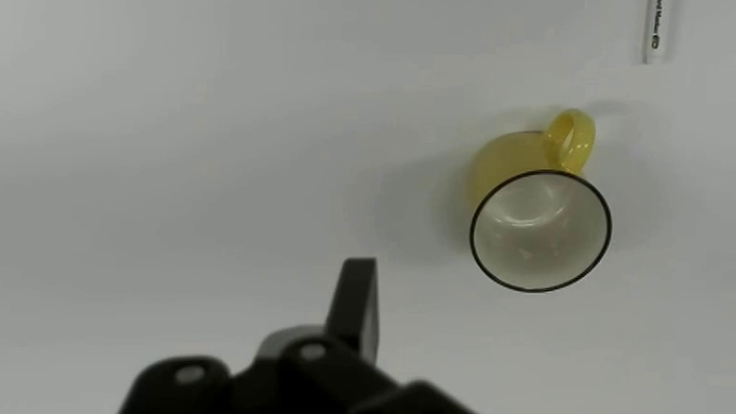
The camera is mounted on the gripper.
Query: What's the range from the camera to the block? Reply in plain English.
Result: No block in view, so I can't say.
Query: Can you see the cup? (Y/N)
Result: Y
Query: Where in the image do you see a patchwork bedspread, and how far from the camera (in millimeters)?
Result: I don't see any patchwork bedspread in this image.
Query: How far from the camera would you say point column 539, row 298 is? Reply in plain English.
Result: It's about 589 millimeters away.
